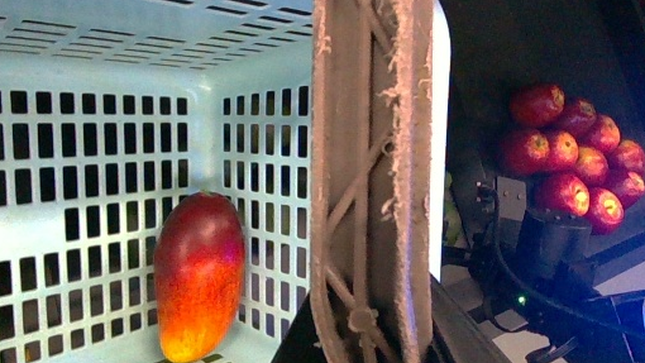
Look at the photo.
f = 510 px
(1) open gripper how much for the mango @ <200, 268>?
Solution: Something like 5.9 cm.
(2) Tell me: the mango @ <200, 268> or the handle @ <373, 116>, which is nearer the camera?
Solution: It's the handle.
